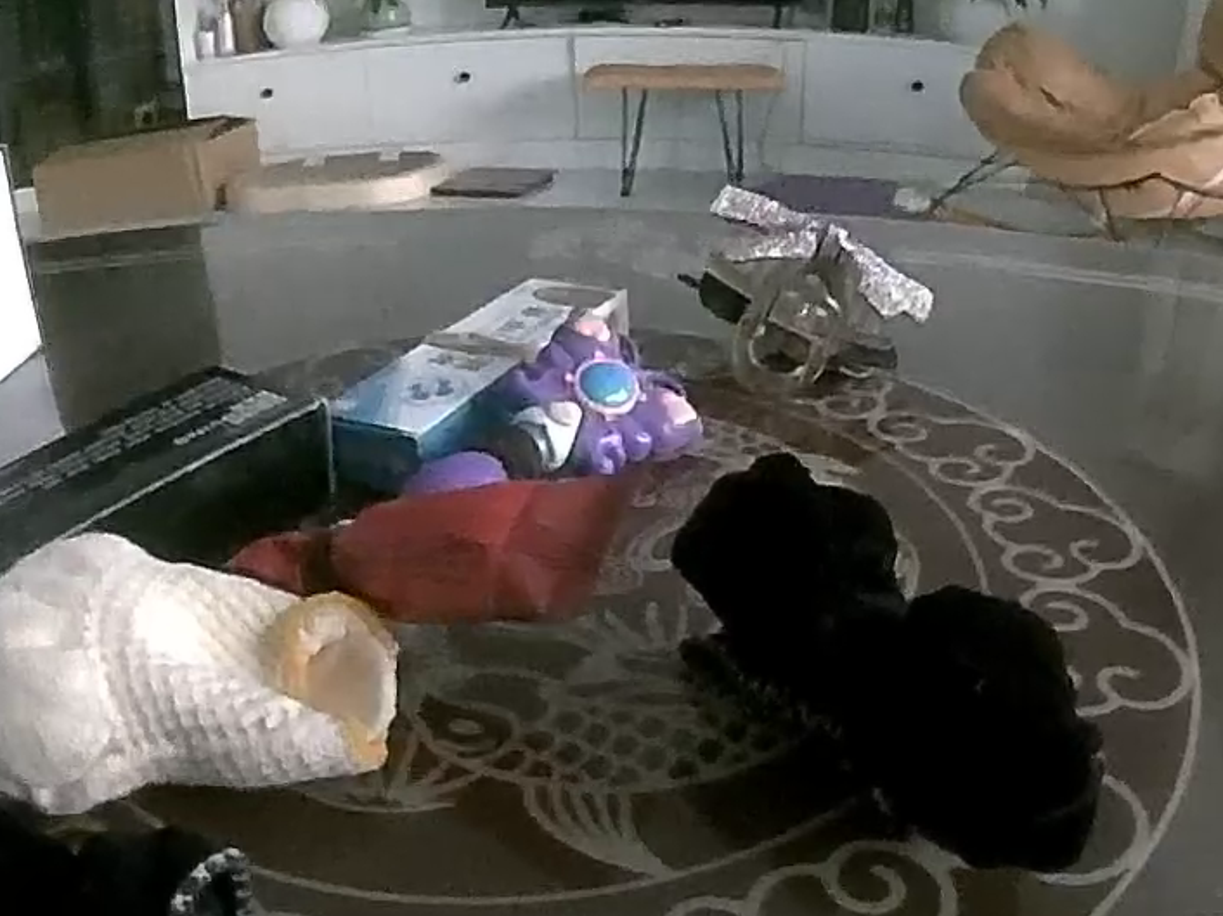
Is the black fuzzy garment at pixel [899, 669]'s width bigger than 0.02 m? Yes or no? Yes
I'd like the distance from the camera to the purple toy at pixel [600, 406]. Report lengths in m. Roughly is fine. 0.29 m
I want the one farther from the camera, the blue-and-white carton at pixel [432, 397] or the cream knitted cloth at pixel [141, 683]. The blue-and-white carton
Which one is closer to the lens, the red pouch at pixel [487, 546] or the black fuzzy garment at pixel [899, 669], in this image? The black fuzzy garment
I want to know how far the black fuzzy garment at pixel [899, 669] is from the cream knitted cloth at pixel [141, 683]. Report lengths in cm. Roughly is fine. 14 cm
